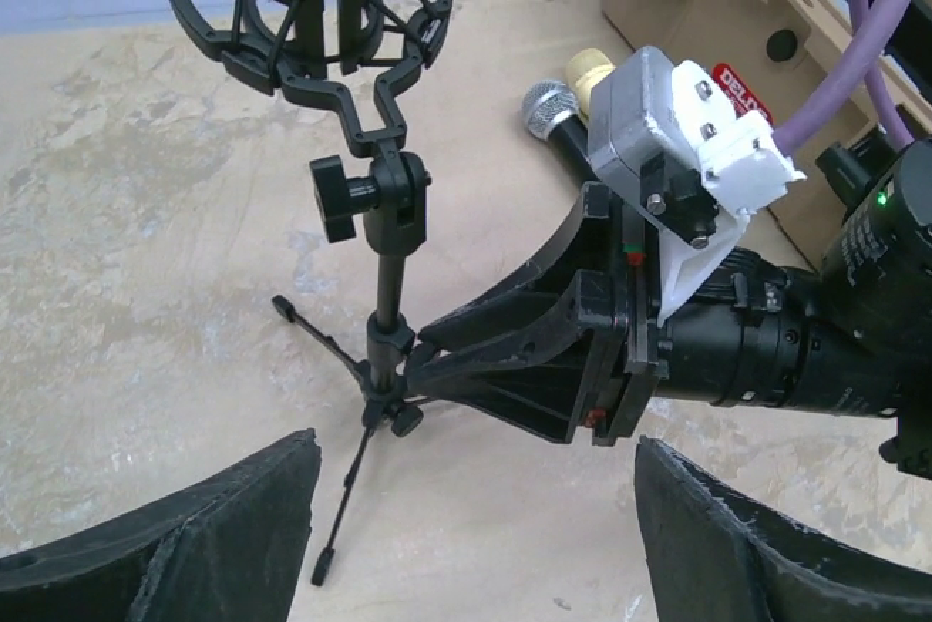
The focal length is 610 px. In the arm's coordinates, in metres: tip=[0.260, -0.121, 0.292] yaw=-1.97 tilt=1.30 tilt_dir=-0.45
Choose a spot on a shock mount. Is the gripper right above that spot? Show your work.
Shock mount: pixel (393, 181)
Spot straight below the gripper: (410, 568)
Error right in the picture ≈ -0.028 m
Error up in the picture ≈ 0.097 m
Picture right, in the arm's axes = (cos(yaw), sin(yaw)) = (cos(-1.97), sin(-1.97)) = (-0.389, -0.921)
Picture up, in the arm's axes = (-sin(yaw), cos(yaw)) = (0.921, -0.389)
Move = error right * picture right + error up * picture up = -0.028 * (-0.389, -0.921) + 0.097 * (0.921, -0.389) = (0.100, -0.012) m
Goal = tip + move = (0.260, -0.121) + (0.100, -0.012) = (0.360, -0.133) m
Distance to move = sqrt(0.100^2 + (-0.012)^2) = 0.101 m
Lined up (within 0.02 m)? 0.101 >= 0.02, so no
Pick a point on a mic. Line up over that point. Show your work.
Mic: pixel (548, 103)
Spot straight below the gripper: (410, 568)
Error right in the picture ≈ 0.087 m
Error up in the picture ≈ 0.375 m
Picture right, in the arm's axes = (cos(yaw), sin(yaw)) = (cos(-1.97), sin(-1.97)) = (-0.389, -0.921)
Picture up, in the arm's axes = (-sin(yaw), cos(yaw)) = (0.921, -0.389)
Move = error right * picture right + error up * picture up = 0.087 * (-0.389, -0.921) + 0.375 * (0.921, -0.389) = (0.312, -0.226) m
Goal = tip + move = (0.260, -0.121) + (0.312, -0.226) = (0.572, -0.347) m
Distance to move = sqrt(0.312^2 + (-0.226)^2) = 0.385 m
Lined up already (within 0.02 m)? 0.385 >= 0.02, so no
